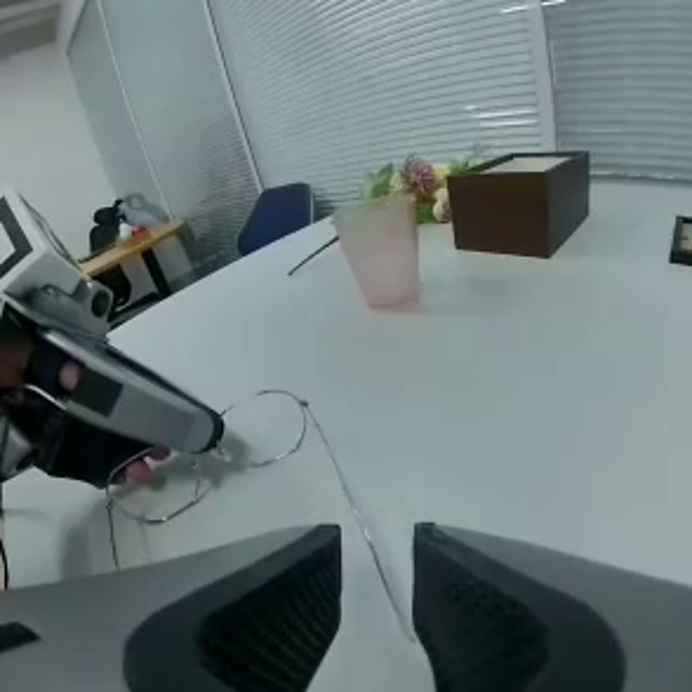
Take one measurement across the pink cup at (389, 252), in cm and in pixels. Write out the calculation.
True size ≈ 6.5 cm
Endpoints: (347, 256), (418, 250)
Size in pixels = √((418 - 347)² + (256 - 250)²) = 71 px
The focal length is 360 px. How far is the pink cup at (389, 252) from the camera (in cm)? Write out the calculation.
Depth = focal length × true size / size in pixels = 360 × 6.5 / 71 = 33.0 cm
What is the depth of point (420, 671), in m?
0.108
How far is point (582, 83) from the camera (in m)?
0.570
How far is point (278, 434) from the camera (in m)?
0.237
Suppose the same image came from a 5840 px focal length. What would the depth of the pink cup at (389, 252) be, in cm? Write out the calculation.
Depth = focal length × true size / size in pixels = 5840 × 6.5 / 71 = 534.6 cm
